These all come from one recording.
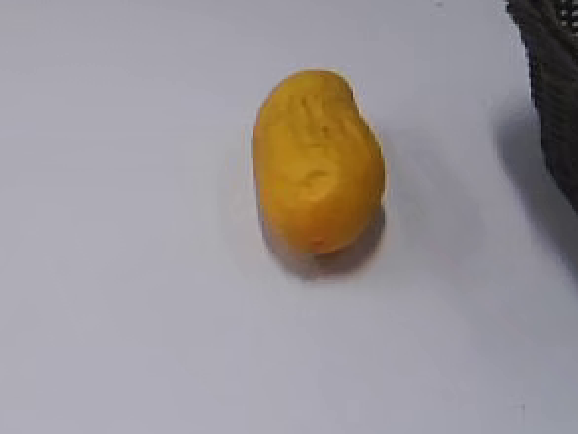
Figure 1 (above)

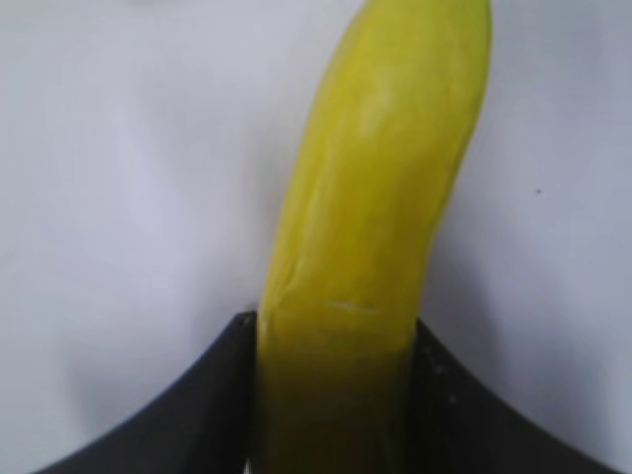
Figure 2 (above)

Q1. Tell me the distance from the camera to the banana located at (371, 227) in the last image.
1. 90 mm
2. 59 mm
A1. 1

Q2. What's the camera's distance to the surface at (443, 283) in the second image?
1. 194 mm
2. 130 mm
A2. 2

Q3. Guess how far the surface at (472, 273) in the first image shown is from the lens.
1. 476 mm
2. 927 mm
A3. 1

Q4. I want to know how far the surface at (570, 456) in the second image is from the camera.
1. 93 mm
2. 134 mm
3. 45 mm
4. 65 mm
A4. 4

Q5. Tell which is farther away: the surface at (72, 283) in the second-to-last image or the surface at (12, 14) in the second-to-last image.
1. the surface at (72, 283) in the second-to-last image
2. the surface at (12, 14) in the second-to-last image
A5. 2

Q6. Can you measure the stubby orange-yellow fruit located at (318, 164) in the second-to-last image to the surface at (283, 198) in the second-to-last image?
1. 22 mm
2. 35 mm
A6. 1

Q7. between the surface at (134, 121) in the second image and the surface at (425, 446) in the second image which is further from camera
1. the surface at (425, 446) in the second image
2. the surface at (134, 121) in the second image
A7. 2

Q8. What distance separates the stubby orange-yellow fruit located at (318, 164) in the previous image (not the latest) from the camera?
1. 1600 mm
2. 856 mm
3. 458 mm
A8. 3

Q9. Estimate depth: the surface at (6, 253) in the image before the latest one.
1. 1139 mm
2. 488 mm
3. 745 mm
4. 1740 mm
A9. 2

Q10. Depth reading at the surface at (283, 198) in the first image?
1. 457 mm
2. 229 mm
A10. 1

